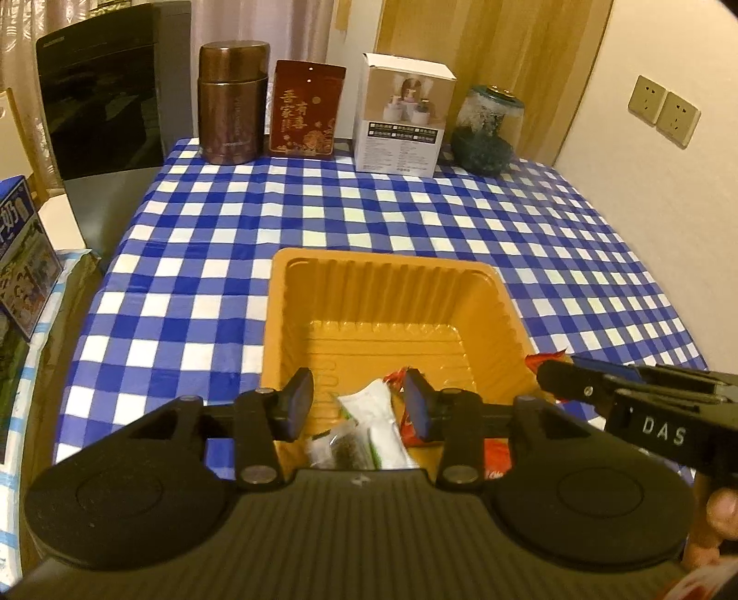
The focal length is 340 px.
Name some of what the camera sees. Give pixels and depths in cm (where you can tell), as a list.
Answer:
- glass jar (487, 129)
- blue-and-white checked tablecloth (415, 217): 47.1 cm
- orange plastic tray (383, 261): 30.3 cm
- black appliance (99, 97): 47.7 cm
- brown canister (233, 102): 43.4 cm
- red box (307, 111): 48.1 cm

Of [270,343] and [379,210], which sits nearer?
[270,343]

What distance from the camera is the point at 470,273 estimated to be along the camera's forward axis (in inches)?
12.68

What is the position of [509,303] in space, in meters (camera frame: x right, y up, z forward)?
(0.139, -0.010, 0.297)

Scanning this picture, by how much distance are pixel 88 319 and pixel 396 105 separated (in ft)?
1.606

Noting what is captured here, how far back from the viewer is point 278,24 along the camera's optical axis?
1.018 meters

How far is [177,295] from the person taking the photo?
0.312 m

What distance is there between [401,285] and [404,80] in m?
0.323

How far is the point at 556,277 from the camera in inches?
17.02

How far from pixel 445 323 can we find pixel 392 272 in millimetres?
89

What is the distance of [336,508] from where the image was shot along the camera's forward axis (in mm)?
51

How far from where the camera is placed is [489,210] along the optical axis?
1.707ft

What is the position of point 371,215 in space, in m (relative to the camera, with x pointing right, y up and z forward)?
(0.016, 0.103, 0.458)

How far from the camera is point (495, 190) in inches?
22.58

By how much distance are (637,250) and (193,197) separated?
801mm

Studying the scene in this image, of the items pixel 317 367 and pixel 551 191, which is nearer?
pixel 317 367

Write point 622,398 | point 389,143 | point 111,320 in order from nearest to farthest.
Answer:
point 622,398, point 111,320, point 389,143

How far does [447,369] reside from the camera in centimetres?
31.3
